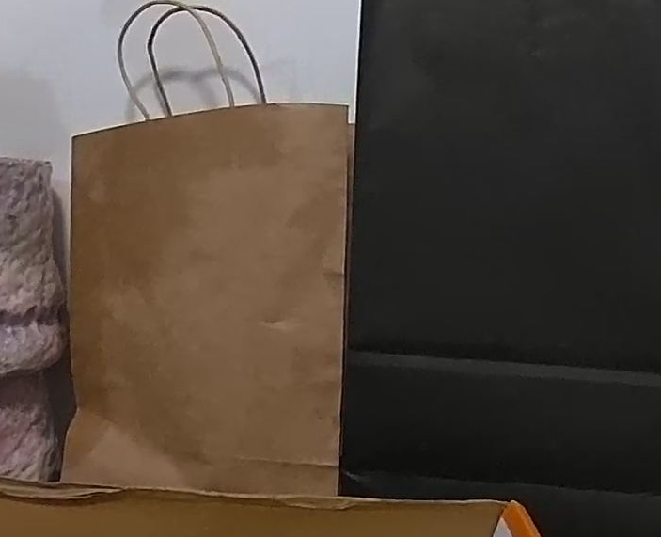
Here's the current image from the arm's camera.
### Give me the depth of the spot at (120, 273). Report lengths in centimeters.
about 45.5 cm

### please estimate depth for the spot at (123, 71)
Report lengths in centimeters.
about 50.5 cm

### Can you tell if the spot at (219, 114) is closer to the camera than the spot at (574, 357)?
nope

